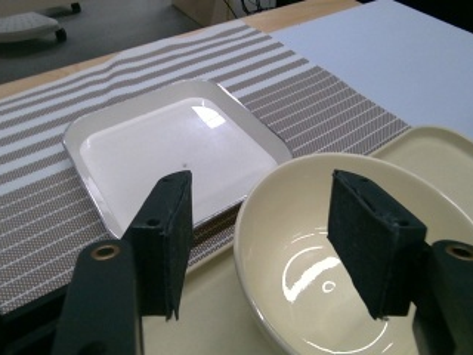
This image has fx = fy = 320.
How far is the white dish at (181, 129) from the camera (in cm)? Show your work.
True span: about 15.1 cm
Edges: (91, 194), (252, 114)
Span in pixels = sqrt((252 - 91)^2 + (194 - 114)^2) = 180 px
Depth = focal length * true span / span in pixels = 320 * 15.1 / 180 = 26.8 cm
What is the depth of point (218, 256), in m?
0.20
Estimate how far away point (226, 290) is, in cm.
19.8
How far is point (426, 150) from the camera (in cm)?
28.7
